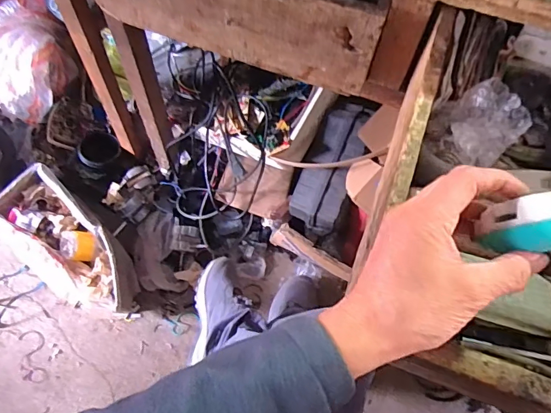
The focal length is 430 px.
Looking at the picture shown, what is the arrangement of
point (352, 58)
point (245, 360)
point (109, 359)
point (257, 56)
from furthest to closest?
1. point (109, 359)
2. point (257, 56)
3. point (352, 58)
4. point (245, 360)

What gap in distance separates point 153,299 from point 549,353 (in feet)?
2.618

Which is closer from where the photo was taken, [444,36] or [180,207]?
[444,36]

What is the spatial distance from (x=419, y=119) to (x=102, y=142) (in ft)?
2.956

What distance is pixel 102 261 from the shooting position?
915 mm

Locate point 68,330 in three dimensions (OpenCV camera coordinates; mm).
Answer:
(-487, 289, 990)

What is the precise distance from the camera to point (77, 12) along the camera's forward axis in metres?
0.690

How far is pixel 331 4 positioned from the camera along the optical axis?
1.475 ft

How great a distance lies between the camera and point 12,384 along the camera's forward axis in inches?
36.82

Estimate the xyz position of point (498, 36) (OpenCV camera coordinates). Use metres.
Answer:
(0.232, -0.182, 0.482)

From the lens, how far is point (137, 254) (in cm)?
106.7

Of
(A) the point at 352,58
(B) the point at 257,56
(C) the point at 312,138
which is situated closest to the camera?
(A) the point at 352,58

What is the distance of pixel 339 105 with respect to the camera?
889 millimetres

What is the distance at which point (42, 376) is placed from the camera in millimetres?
957

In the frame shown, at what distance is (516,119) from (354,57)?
17.1 centimetres

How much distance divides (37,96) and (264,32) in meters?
0.836

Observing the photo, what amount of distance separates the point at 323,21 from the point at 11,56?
961mm

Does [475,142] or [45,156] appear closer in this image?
[475,142]

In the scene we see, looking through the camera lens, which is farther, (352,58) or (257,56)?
(257,56)

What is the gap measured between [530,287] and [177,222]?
76.8 cm

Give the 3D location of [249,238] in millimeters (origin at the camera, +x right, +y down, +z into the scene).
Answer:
(-71, 78, 1109)

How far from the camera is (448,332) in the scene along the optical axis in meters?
0.296

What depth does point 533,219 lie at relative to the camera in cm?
30.2
